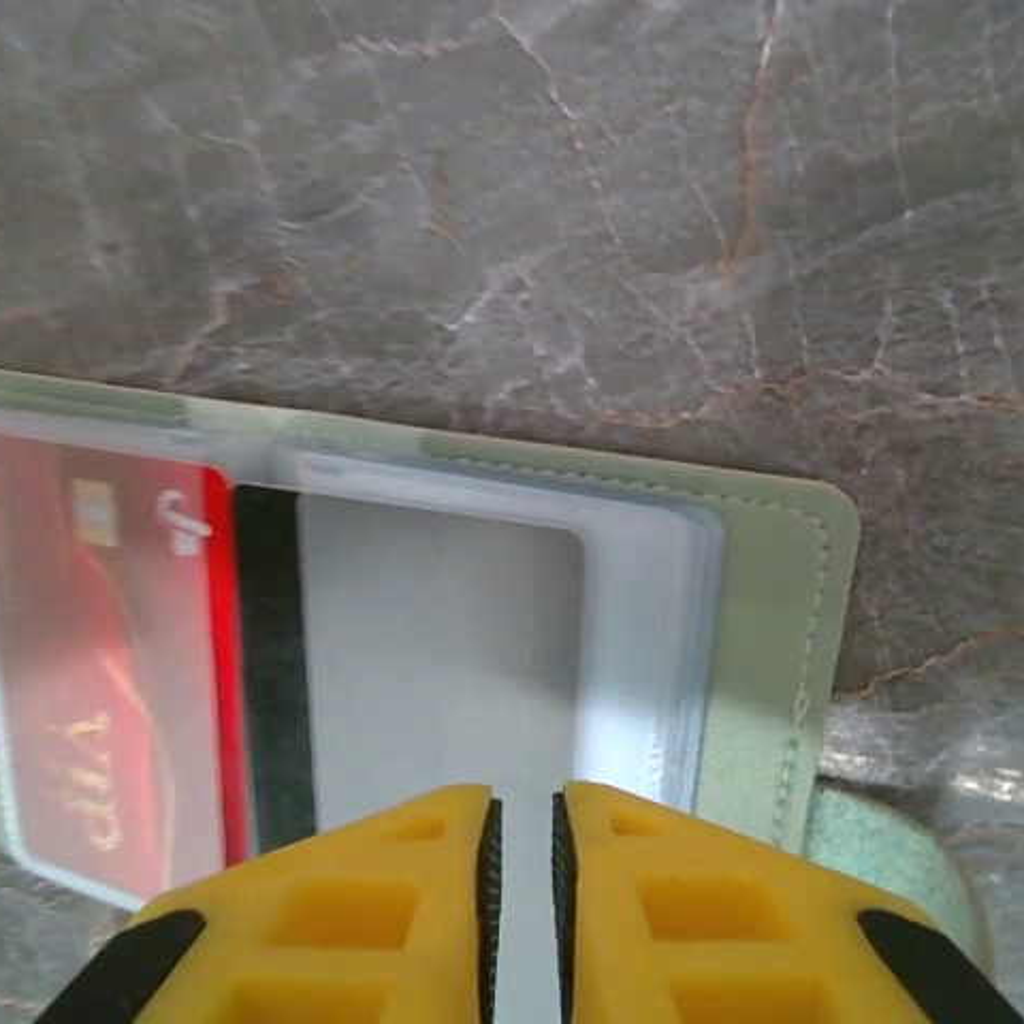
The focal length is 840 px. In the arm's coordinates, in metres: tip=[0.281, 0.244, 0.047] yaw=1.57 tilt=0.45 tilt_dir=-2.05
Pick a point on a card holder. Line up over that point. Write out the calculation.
Card holder: at (775, 638)
Going straight down, the gripper lands at: (591, 729)
Offset right in the picture ≈ 0.022 m
Offset up in the picture ≈ 0.013 m
Picture right, in the arm's axes = (cos(yaw), sin(yaw)) = (cos(1.57), sin(1.57)) = (0.001, 1.000)
Picture up, in the arm's axes = (-sin(yaw), cos(yaw)) = (-1.000, 0.001)
Move = offset right × picture right + offset up × picture up = 0.022 × (0.001, 1.000) + 0.013 × (-1.000, 0.001) = (-0.013, 0.022) m
Target = tip + move = (0.281, 0.244) + (-0.013, 0.022) = (0.268, 0.266) m
Length of the move = √((-0.013)² + 0.022²) = 0.026 m
Lined up before the move (within 0.02 m)? 0.026 ≥ 0.02, so no
